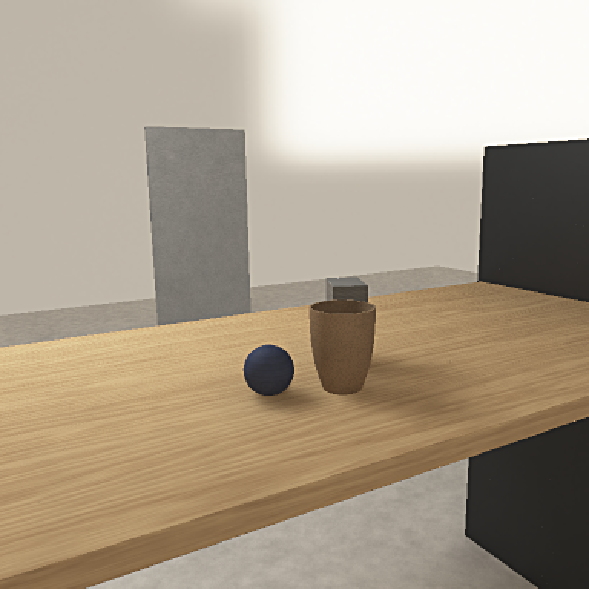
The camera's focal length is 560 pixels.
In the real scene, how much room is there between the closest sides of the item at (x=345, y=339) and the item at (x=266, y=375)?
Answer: ~2.9 cm
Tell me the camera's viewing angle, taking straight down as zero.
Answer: ~79°
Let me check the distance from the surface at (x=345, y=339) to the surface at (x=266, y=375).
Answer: ~10.9 cm
